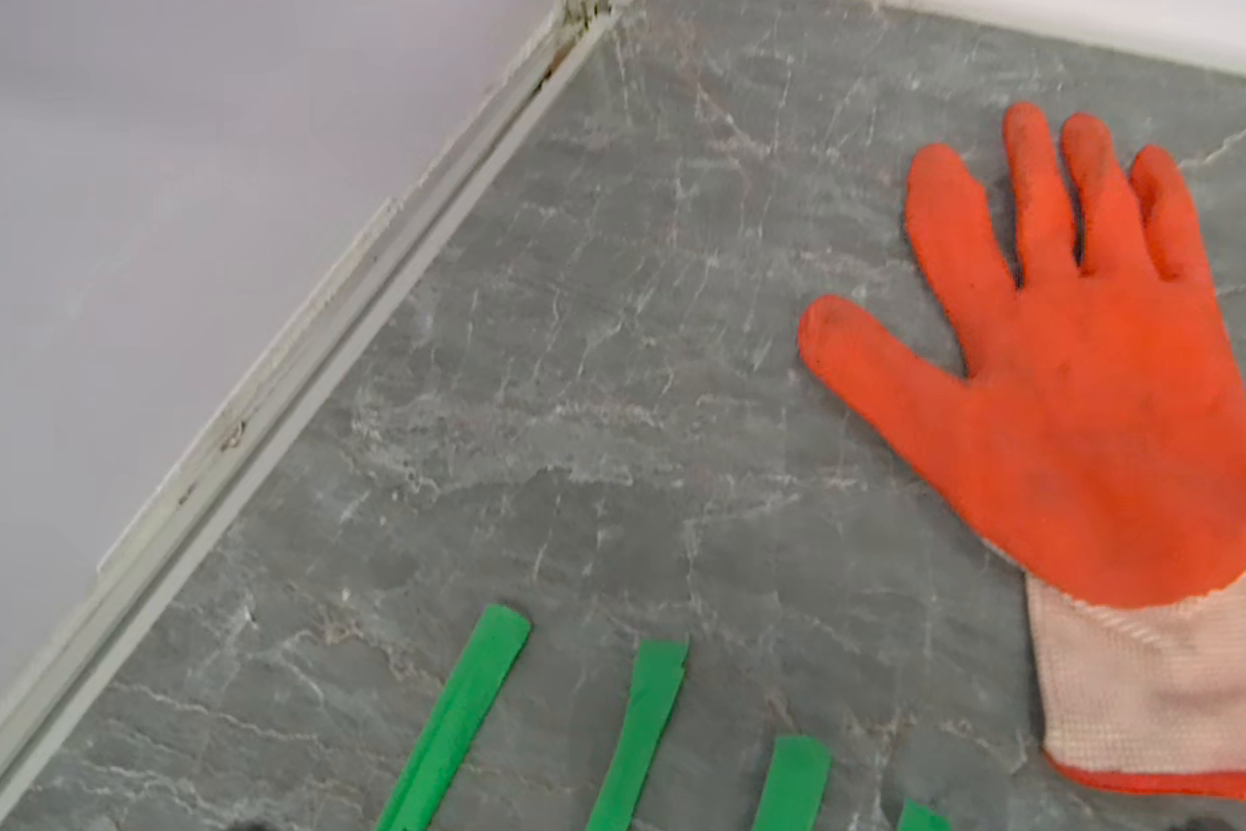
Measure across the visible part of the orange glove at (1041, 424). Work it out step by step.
Real span ≈ 20.3 cm
Opposite edges: (959, 158), (1156, 792)
Apparent span = √((1156 − 959)² + (792 − 158)²) = 664 px
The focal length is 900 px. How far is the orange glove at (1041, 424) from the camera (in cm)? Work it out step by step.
Depth = focal length × real span ÷ apparent span = 900 × 20.3 ÷ 664 = 27.5 cm
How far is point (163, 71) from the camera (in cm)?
29.0
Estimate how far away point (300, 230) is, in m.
0.361
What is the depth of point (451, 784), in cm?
22.8
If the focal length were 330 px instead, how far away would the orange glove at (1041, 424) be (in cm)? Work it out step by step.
Depth = focal length × real span ÷ apparent span = 330 × 20.3 ÷ 664 = 10.1 cm
